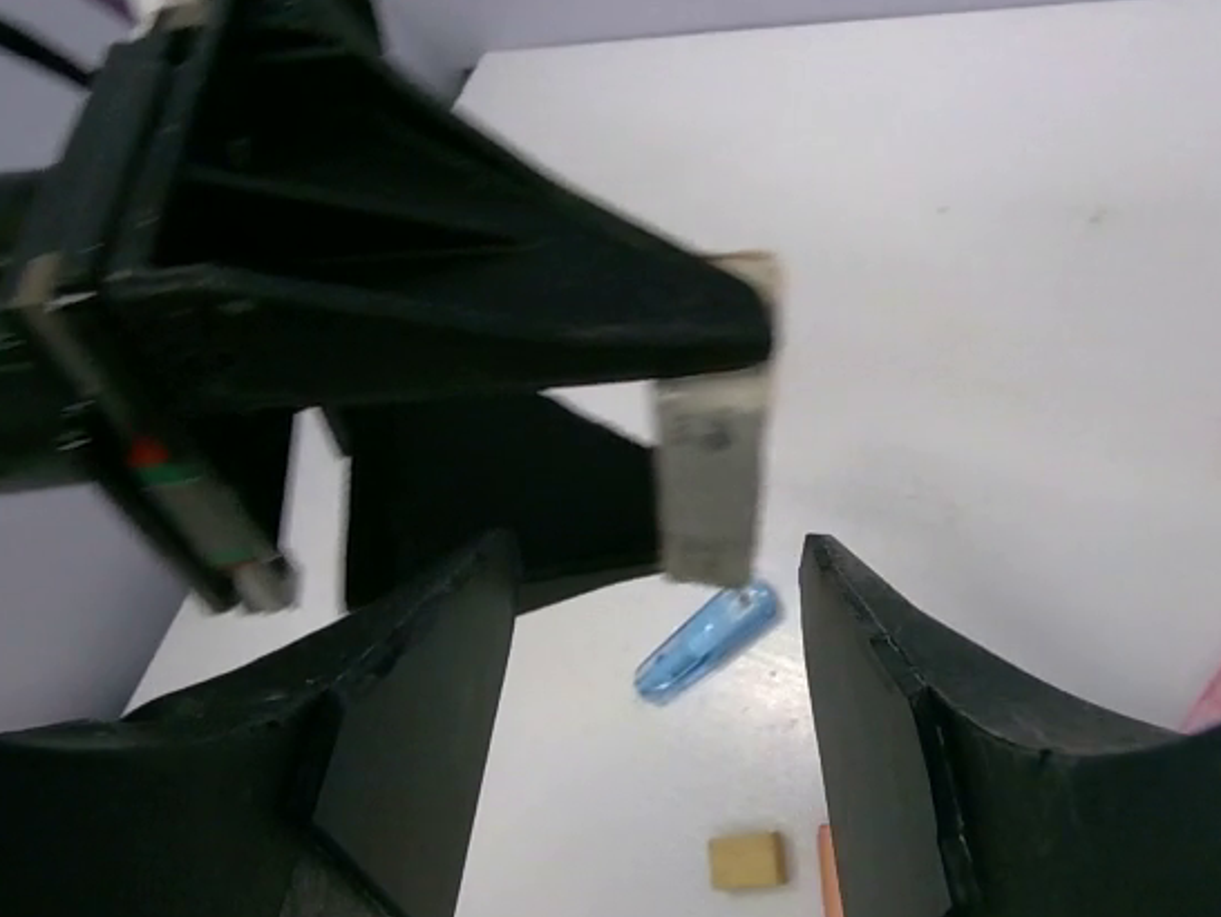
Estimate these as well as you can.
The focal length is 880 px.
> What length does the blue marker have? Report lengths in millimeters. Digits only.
86
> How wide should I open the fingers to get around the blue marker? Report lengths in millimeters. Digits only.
28
